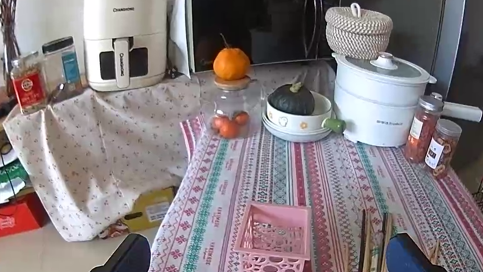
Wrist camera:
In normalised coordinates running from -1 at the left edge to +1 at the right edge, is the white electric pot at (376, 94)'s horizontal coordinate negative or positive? positive
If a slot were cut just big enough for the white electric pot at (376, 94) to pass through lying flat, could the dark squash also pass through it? yes
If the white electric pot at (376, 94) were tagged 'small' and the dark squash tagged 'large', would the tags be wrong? yes
